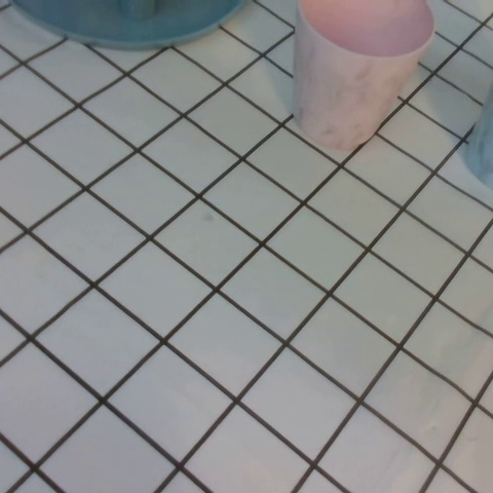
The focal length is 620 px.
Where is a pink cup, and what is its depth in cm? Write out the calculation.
Pixel: (371, 71)
Edge pixels: (294, 74), (410, 74)
Size in the image = 410 − 294 = 116 px
Actual size ≈ 6.9 cm
Distance = focal length × actual size / size in the image = 620 × 6.9 / 116 = 36.9 cm
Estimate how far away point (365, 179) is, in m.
0.396
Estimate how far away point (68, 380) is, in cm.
29.9
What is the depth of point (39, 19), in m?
0.408
